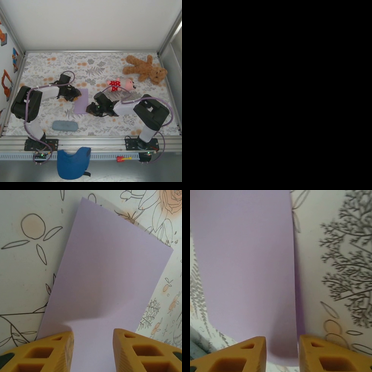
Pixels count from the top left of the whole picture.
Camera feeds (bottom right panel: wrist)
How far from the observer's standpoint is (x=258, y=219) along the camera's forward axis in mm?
92

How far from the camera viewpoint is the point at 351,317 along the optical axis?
0.242 ft

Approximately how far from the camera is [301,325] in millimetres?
94

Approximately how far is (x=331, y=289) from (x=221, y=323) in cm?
11.8

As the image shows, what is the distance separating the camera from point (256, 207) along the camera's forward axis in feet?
0.298

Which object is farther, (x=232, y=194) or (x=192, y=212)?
(x=192, y=212)

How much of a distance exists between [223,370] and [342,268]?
2.34 inches

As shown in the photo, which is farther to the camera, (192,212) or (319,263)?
(192,212)

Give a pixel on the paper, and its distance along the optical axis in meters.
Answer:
[242, 256], 0.111 meters

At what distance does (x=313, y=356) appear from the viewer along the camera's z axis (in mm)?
72

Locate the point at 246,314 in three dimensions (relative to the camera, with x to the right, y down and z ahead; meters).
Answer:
(-0.022, 0.022, 0.128)

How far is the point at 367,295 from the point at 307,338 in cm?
3.4

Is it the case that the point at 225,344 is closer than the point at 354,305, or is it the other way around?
the point at 354,305

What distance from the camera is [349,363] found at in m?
0.069

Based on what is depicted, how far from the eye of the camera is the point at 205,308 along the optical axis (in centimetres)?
18.2

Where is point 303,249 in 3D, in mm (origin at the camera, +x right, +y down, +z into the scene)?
(9, -13, 79)

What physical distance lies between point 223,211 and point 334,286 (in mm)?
78

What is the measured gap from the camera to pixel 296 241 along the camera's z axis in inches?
3.17
